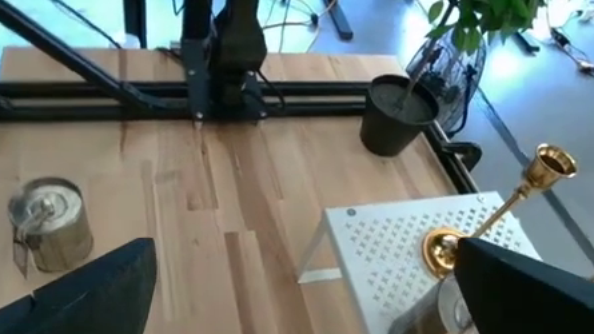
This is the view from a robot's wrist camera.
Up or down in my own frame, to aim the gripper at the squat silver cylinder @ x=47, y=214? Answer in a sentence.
In the gripper frame, pointing straight at the squat silver cylinder @ x=47, y=214 requires the gripper to move down.
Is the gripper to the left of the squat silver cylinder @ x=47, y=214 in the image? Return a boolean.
False
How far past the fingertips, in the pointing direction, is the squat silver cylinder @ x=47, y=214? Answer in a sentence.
Along the tool axis, the squat silver cylinder @ x=47, y=214 sits beyond the tool tip by 328 mm.
